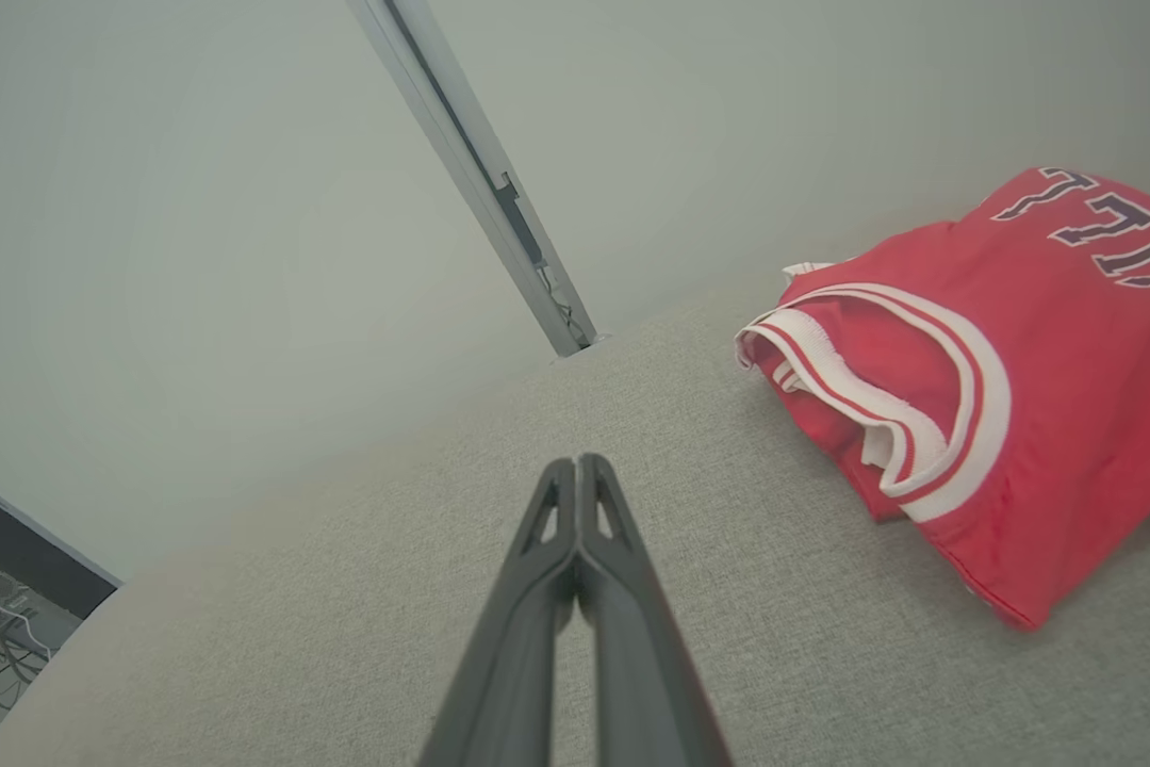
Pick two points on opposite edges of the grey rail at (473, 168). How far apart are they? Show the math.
Actual size ≈ 7.8 cm
Opposite edges: (453, 181), (504, 151)
Size in the image = sqrt((504 - 453)^2 + (181 - 151)^2) = 59 px
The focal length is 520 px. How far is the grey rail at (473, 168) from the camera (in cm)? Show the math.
Distance = focal length * actual size / size in the image = 520 * 7.8 / 59 = 68.7 cm
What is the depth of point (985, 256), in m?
0.23
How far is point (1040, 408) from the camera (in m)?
0.18
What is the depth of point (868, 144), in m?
0.67
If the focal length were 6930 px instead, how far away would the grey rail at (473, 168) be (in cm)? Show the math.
Distance = focal length * actual size / size in the image = 6930 * 7.8 / 59 = 916.2 cm
